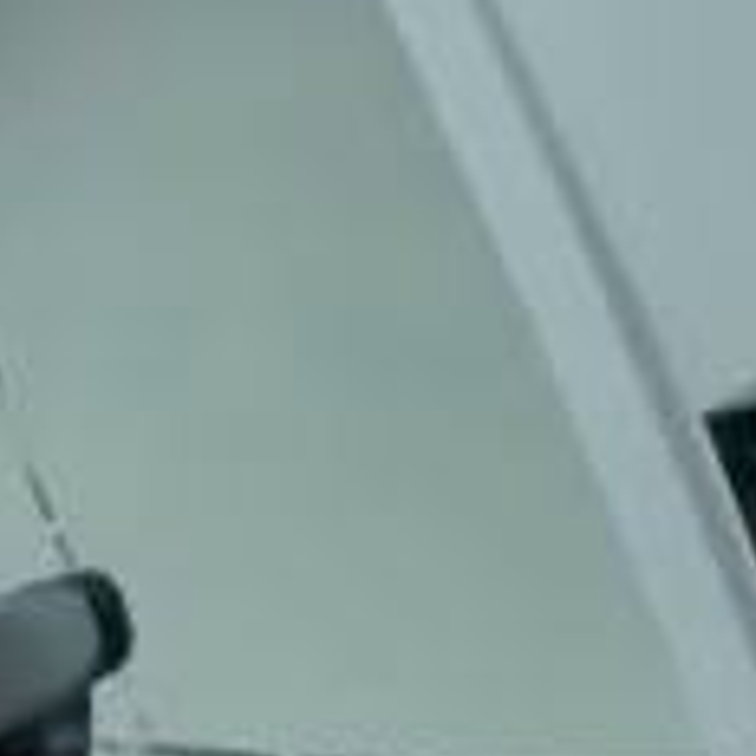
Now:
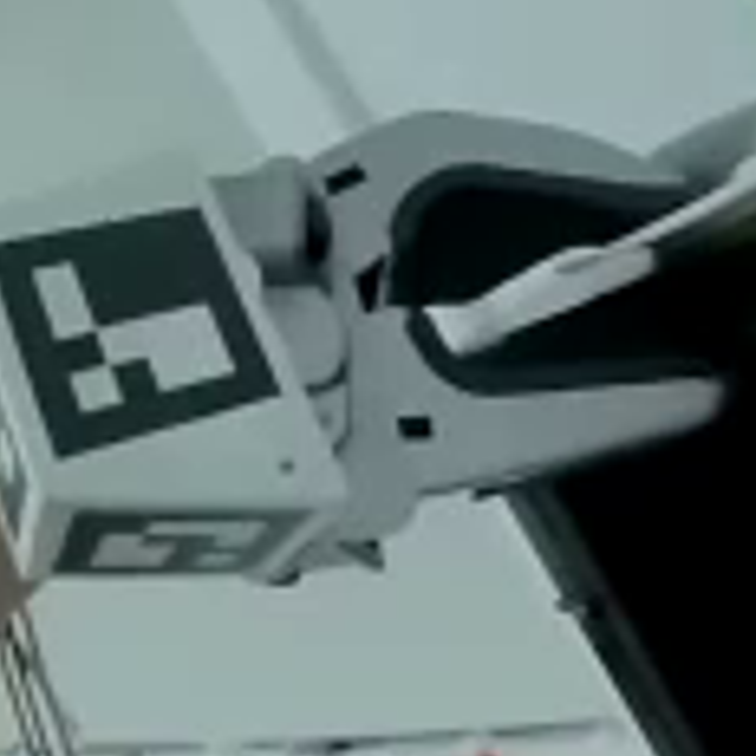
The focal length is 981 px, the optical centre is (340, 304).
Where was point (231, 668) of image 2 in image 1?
[320, 690]
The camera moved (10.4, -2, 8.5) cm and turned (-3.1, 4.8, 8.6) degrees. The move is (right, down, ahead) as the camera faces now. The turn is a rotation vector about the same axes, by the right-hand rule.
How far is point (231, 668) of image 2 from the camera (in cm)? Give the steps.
Match in image 1: (320, 690)
Lens distortion: too large to triangulate
Depth ~ 160.1 cm
